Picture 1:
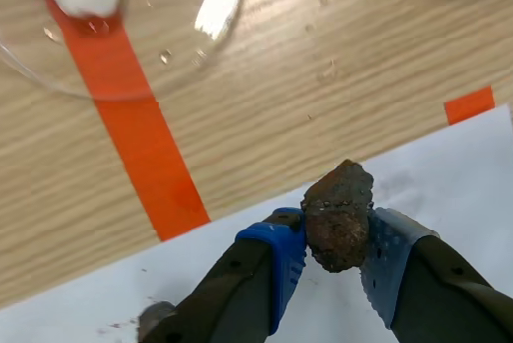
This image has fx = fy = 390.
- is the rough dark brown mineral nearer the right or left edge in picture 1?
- Right
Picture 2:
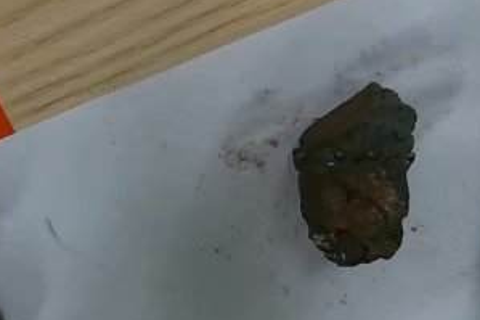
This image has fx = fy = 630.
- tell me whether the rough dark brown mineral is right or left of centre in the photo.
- Right
